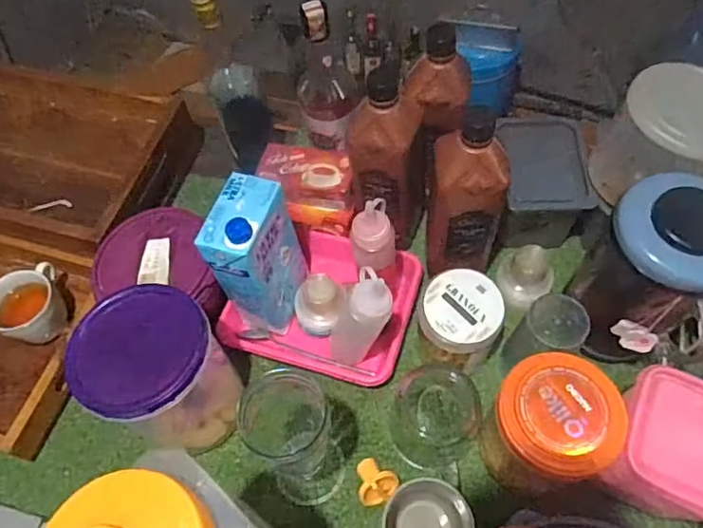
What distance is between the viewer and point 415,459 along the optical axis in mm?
608

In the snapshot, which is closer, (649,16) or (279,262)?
(279,262)

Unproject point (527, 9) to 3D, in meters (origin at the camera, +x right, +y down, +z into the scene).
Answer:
(0.549, -0.796, 1.732)

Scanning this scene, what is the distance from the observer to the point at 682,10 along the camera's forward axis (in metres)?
1.604

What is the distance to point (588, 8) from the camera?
166.1cm

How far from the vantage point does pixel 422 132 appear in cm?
65.2

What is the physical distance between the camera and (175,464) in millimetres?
346

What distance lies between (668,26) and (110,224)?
168.5 centimetres

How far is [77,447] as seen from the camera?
652 millimetres

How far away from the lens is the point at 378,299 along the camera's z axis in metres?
0.549

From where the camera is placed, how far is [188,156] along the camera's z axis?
845 mm

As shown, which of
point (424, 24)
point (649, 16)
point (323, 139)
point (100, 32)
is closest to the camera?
point (323, 139)

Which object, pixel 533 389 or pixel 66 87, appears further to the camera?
pixel 66 87

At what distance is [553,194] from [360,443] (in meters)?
0.389

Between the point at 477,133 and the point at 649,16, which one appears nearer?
the point at 477,133

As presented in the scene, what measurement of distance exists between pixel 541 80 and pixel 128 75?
1698 mm

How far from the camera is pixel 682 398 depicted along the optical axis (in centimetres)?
49.9

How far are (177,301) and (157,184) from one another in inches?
10.92

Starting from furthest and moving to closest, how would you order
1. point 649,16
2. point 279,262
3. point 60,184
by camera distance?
point 649,16 → point 60,184 → point 279,262

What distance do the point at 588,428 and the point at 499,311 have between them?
0.481ft

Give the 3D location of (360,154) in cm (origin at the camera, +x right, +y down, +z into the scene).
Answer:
(1.0, -11.9, 60.2)

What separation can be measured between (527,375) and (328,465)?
0.817 feet

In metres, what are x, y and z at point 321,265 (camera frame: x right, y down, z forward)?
(-0.041, 0.002, 0.752)
